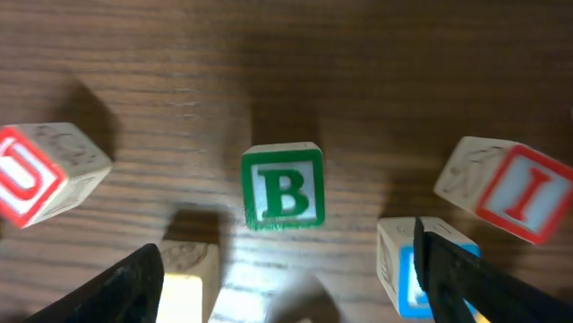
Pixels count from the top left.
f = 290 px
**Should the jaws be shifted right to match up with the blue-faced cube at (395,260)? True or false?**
True

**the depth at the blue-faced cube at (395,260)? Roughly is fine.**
The camera is separated from the blue-faced cube at (395,260) by 0.12 m.

